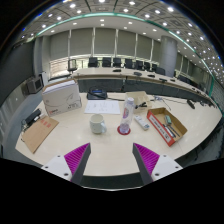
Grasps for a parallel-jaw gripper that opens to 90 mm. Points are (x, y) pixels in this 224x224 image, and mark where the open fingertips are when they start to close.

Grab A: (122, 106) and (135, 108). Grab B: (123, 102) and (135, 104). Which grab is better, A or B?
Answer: B

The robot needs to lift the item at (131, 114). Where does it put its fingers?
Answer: [[121, 104], [135, 102]]

